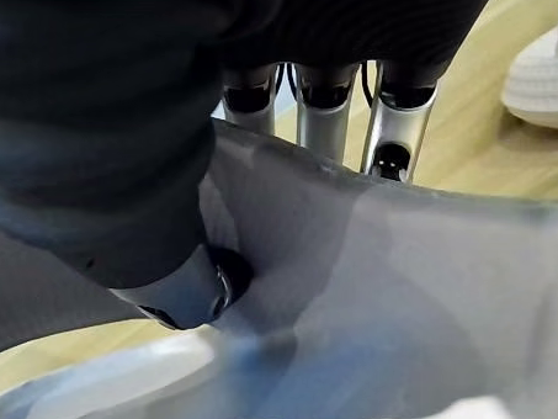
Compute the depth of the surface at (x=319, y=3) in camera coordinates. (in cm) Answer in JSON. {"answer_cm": 6.7}
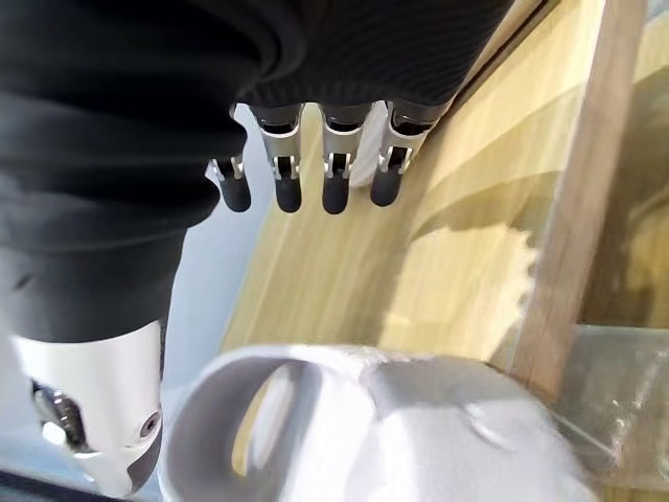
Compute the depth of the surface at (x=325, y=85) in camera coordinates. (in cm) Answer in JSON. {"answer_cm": 6.9}
